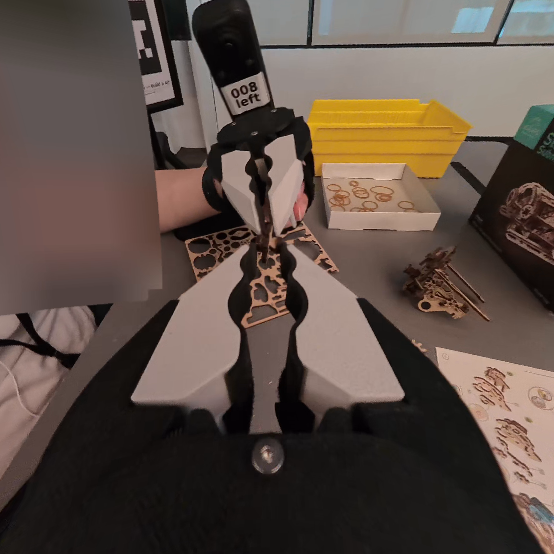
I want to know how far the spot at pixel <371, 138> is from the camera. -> About 20 in.
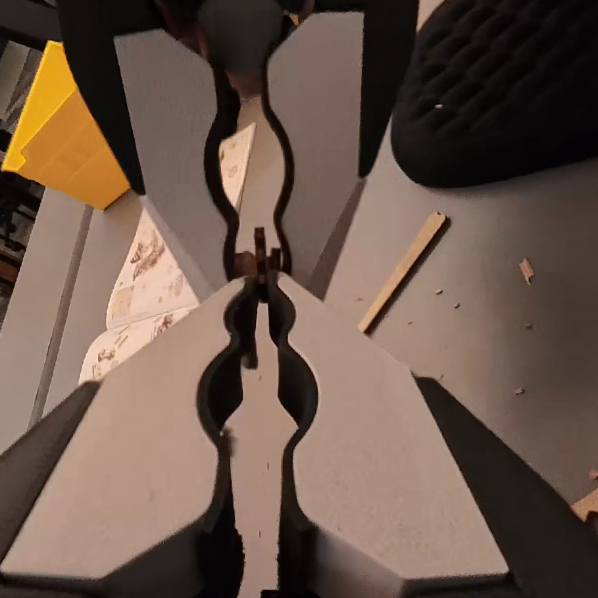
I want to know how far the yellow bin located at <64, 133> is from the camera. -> About 18 in.
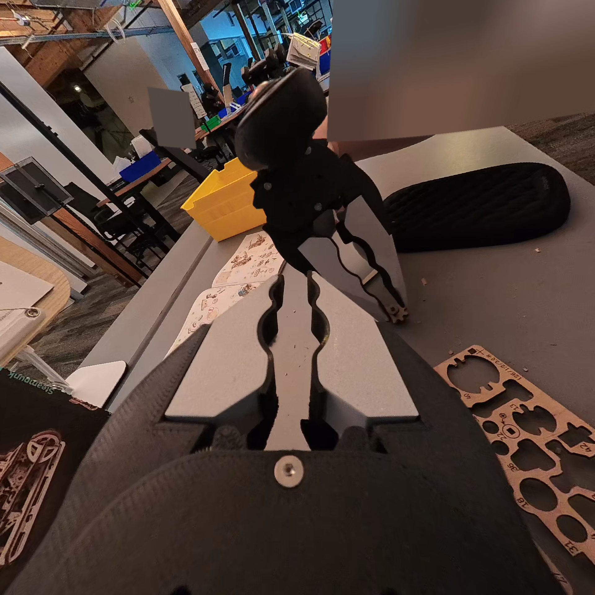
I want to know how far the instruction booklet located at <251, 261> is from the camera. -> About 17 in.
